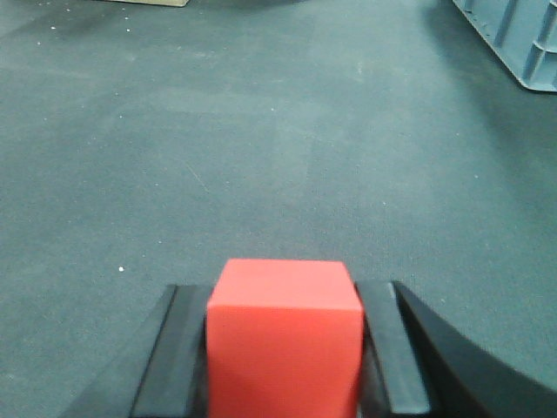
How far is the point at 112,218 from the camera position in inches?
17.55

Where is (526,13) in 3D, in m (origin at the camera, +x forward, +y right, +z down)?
(0.723, 0.410, -0.302)

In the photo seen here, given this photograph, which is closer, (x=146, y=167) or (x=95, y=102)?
(x=146, y=167)

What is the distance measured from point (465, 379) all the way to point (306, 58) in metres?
0.763

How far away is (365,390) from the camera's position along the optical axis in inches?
3.56

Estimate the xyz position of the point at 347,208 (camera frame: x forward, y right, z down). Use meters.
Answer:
(0.474, 0.075, 0.015)

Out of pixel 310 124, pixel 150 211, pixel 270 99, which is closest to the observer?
pixel 150 211

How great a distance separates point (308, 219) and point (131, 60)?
47.9 centimetres

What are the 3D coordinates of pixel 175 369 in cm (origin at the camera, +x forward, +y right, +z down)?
(7.9, -1.9, 3.2)

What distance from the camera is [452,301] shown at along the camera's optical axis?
382mm

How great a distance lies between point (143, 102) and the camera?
2.090 ft

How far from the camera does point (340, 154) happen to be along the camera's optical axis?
55.4 cm

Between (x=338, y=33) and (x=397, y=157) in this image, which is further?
(x=338, y=33)

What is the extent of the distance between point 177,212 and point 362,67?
465 millimetres

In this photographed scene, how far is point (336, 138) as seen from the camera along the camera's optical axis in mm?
583

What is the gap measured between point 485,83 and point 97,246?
650 mm

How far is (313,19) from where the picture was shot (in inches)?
36.67

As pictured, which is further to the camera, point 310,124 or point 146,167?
point 310,124

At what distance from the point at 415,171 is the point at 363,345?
1.535ft

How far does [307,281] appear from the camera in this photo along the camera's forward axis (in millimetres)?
109

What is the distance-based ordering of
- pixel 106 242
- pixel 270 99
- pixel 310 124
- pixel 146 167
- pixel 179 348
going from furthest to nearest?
pixel 270 99, pixel 310 124, pixel 146 167, pixel 106 242, pixel 179 348

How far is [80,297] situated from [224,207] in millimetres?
164

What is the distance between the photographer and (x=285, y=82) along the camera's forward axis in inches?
27.81
